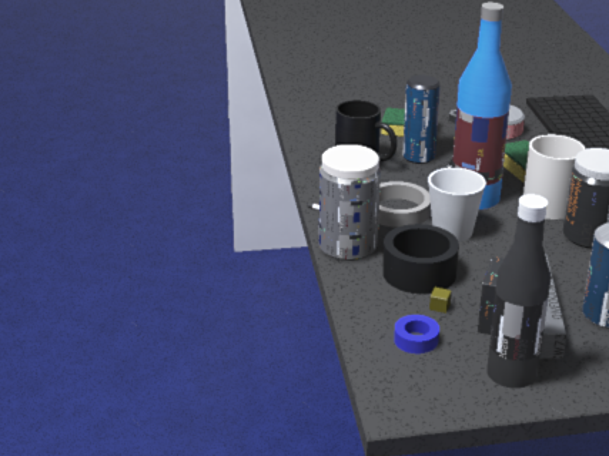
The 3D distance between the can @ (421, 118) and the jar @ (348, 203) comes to 0.3 meters.
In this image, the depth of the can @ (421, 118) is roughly 1.7 meters.
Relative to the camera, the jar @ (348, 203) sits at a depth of 1.4 meters.
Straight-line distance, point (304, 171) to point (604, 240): 0.6 meters.
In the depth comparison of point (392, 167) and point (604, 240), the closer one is point (604, 240).
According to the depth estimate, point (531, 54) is 2.1 meters from the camera.
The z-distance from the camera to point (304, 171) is 1.7 meters.
